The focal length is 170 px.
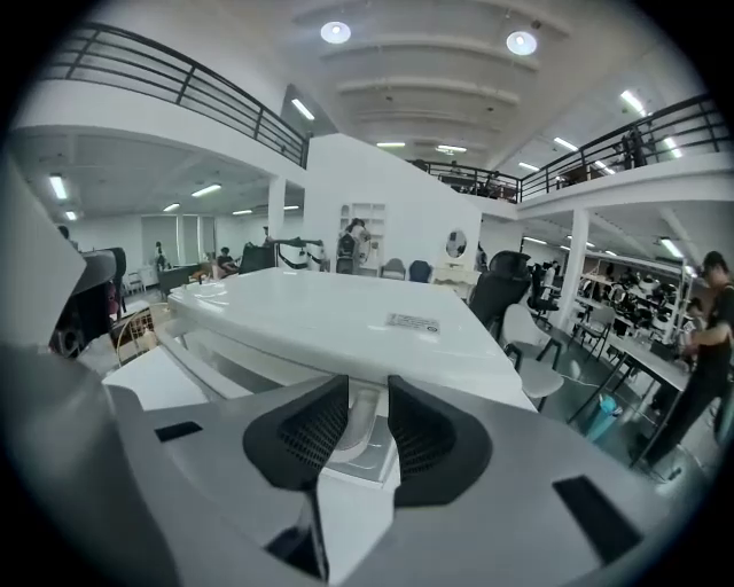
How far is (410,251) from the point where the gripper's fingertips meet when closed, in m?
3.585

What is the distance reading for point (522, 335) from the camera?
2.972 ft

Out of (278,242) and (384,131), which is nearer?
(278,242)

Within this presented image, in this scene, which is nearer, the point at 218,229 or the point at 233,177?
the point at 233,177

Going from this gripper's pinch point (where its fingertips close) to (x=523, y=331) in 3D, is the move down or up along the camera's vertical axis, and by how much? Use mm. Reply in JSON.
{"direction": "down", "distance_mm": 213}

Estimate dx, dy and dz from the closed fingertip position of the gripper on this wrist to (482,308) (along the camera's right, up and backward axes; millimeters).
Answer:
(772, -60, -936)

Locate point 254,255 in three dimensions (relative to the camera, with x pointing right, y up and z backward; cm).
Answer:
(-183.4, 59.6, -244.3)

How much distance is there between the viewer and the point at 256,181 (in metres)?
3.266

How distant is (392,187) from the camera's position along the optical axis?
3175mm

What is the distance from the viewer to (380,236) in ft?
11.074

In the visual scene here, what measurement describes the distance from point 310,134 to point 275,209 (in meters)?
2.354

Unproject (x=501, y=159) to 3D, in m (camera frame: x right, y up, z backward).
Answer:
(4.932, 4.916, -4.509)

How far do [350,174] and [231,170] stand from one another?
248.8 cm

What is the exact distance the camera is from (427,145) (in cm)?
555.6

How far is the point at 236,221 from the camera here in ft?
16.889

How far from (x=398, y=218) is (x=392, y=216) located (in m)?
0.125

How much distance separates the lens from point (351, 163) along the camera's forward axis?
3.133 metres

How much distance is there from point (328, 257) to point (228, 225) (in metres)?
4.922

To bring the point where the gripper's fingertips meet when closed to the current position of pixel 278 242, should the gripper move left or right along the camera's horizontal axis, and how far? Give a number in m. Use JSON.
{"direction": "left", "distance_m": 1.493}

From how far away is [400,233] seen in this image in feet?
11.108

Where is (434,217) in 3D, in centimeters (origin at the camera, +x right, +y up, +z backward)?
(134.5, 154.6, -327.4)

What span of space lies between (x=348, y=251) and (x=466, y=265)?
2.432m

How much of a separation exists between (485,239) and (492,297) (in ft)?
16.875

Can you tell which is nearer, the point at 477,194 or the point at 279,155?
the point at 279,155

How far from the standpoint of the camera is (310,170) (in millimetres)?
3288
